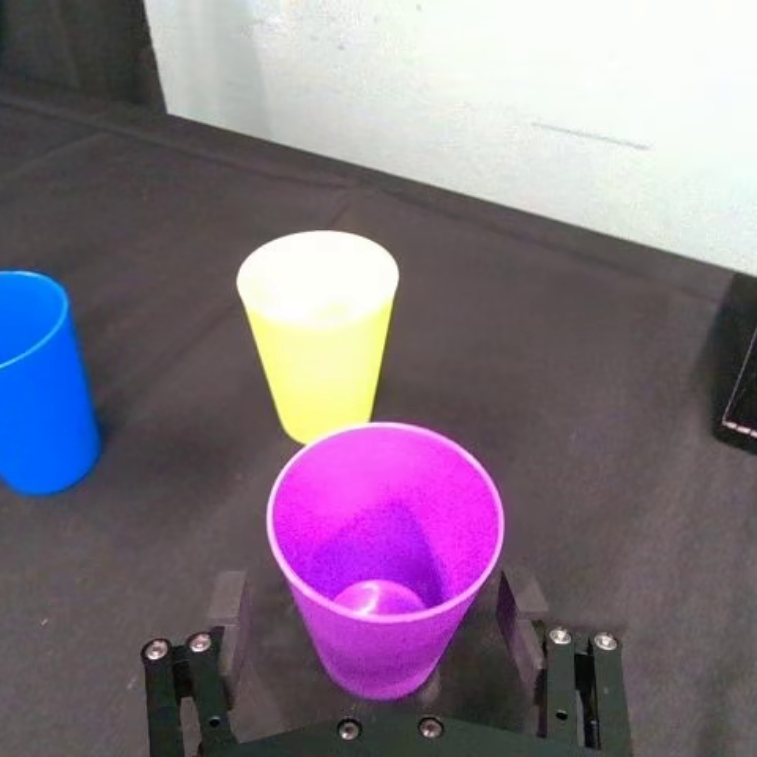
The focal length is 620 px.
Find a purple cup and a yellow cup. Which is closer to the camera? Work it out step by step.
Purple cup: at (385, 516), depth ≈ 21.5 cm
Yellow cup: at (316, 290), depth ≈ 27.9 cm
Compare the depths: 21.5 < 27.9
Closer to the camera: purple cup
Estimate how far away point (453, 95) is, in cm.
68.7
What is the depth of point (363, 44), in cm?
71.5
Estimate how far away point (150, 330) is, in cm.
35.5
